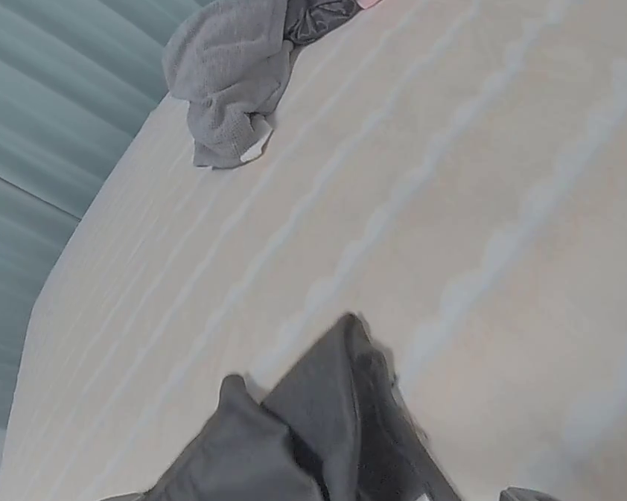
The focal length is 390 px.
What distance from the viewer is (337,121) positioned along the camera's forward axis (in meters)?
0.318

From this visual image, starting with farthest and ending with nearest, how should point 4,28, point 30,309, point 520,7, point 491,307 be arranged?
point 30,309 → point 4,28 → point 520,7 → point 491,307

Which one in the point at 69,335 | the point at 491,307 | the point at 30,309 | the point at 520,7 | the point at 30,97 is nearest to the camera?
the point at 491,307

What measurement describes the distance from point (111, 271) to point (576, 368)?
645mm

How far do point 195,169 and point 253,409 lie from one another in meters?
0.394

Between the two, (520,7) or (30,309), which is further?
(30,309)

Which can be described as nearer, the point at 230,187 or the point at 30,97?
the point at 230,187

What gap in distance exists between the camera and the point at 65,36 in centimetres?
110.3

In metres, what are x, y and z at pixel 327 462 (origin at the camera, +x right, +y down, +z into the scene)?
(0.006, 0.092, 0.152)

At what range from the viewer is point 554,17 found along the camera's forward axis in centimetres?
20.9

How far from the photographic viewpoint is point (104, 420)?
0.370 m

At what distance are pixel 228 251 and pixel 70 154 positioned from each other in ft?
4.443

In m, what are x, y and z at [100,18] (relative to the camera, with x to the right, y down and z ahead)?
(-0.708, -0.804, 1.126)

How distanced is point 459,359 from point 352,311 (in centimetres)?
7.0

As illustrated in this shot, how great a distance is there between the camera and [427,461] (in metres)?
0.139

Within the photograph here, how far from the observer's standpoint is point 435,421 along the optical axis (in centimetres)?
14.7

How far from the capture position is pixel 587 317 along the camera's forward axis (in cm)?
12.6

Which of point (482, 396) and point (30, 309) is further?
point (30, 309)

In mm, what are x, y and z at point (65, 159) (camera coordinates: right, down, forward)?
(-941, -370, 1322)

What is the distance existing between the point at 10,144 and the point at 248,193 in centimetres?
139.1

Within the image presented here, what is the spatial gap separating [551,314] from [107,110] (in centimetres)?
153.9

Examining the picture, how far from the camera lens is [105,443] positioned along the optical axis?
34.7 centimetres

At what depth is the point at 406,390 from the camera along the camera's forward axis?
0.539ft
